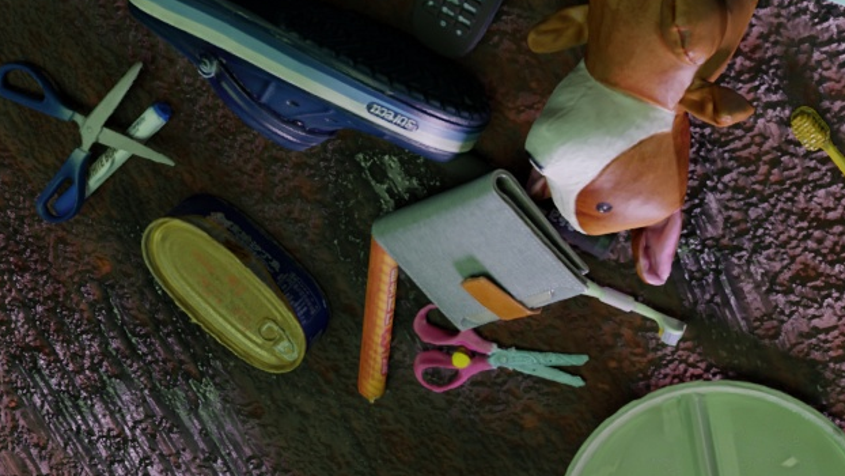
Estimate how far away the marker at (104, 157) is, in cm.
93.6
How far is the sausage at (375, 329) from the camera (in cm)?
91.0
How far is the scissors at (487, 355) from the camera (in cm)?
89.2
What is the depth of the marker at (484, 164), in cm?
82.4
